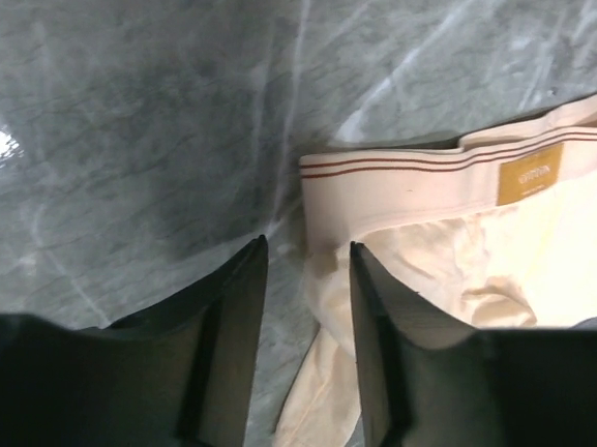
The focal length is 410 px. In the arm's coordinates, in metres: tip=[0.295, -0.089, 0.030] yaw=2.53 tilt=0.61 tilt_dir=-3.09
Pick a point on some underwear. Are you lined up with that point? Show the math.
Underwear: at (515, 227)
Spot straight below the gripper: (284, 220)
Gap right in the picture ≈ 0.149 m
Gap up in the picture ≈ -0.045 m
Picture right, in the arm's axes = (cos(yaw), sin(yaw)) = (cos(2.53), sin(2.53)) = (-0.819, 0.574)
Picture up, in the arm's axes = (-sin(yaw), cos(yaw)) = (-0.574, -0.819)
Move = gap right × picture right + gap up × picture up = 0.149 × (-0.819, 0.574) + (-0.045) × (-0.574, -0.819) = (-0.096, 0.122) m
Goal = tip + move = (0.295, -0.089) + (-0.096, 0.122) = (0.199, 0.033) m
Distance to move = √((-0.096)² + 0.122²) = 0.155 m
Lined up (within 0.02 m)? 0.155 ≥ 0.02, so no
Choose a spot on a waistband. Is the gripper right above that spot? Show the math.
Waistband: at (359, 192)
Spot straight below the gripper: (284, 220)
Gap right in the picture ≈ 0.030 m
Gap up in the picture ≈ 0.010 m
Picture right, in the arm's axes = (cos(yaw), sin(yaw)) = (cos(2.53), sin(2.53)) = (-0.819, 0.574)
Picture up, in the arm's axes = (-sin(yaw), cos(yaw)) = (-0.574, -0.819)
Move = gap right × picture right + gap up × picture up = 0.030 × (-0.819, 0.574) + 0.010 × (-0.574, -0.819) = (-0.030, 0.009) m
Goal = tip + move = (0.295, -0.089) + (-0.030, 0.009) = (0.265, -0.080) m
Distance to move = √((-0.030)² + 0.009²) = 0.031 m
Lined up (within 0.02 m)? 0.031 ≥ 0.02, so no
